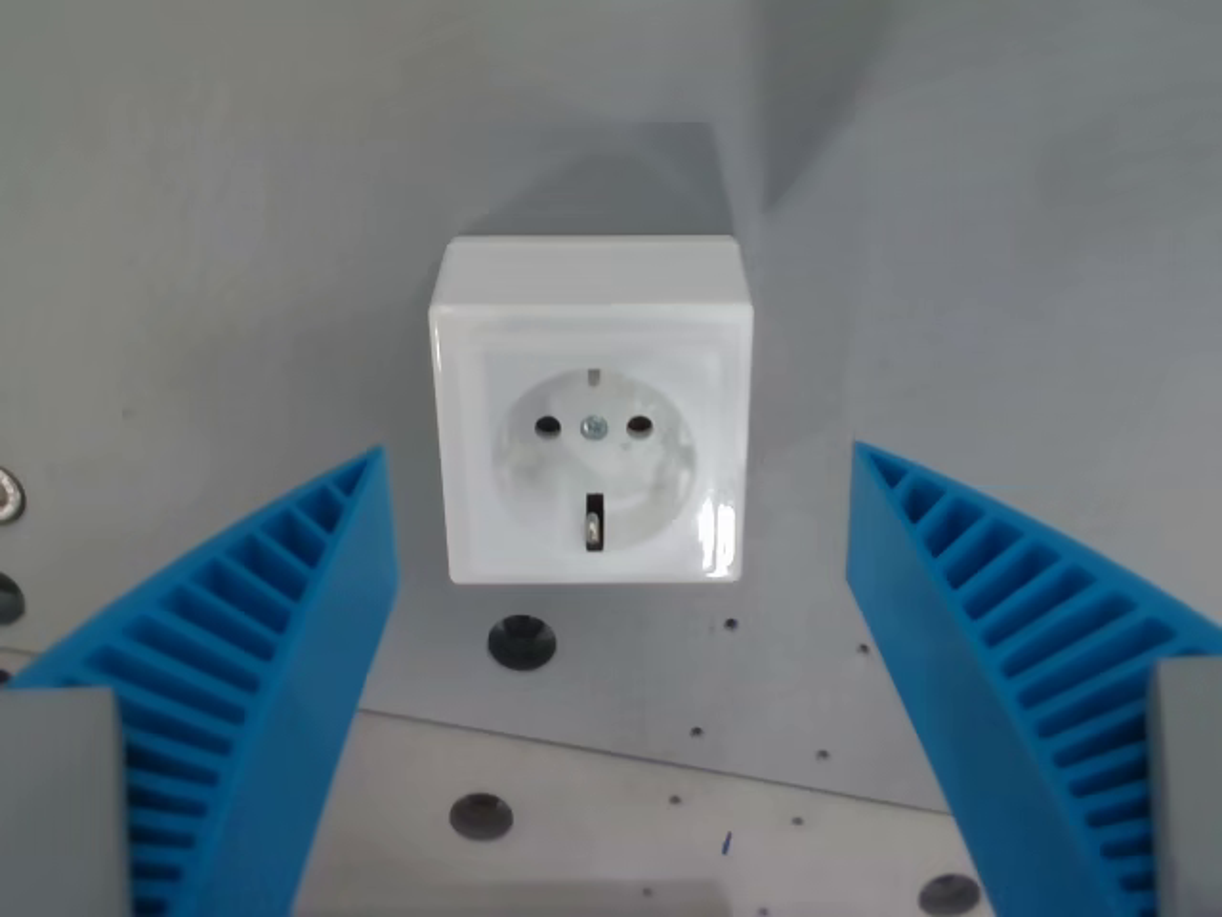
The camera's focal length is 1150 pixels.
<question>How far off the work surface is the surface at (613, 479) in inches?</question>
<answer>1.3 in</answer>
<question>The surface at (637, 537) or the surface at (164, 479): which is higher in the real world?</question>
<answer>the surface at (637, 537)</answer>
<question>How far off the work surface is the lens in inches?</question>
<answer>9.8 in</answer>
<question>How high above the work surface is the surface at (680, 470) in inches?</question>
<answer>1.7 in</answer>
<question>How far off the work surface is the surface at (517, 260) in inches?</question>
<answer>0.6 in</answer>
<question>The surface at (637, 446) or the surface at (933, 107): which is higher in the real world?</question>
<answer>the surface at (637, 446)</answer>
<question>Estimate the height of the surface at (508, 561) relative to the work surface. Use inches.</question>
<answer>1.9 in</answer>
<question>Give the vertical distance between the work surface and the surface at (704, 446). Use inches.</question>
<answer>1.9 in</answer>
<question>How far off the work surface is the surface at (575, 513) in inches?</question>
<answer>1.5 in</answer>
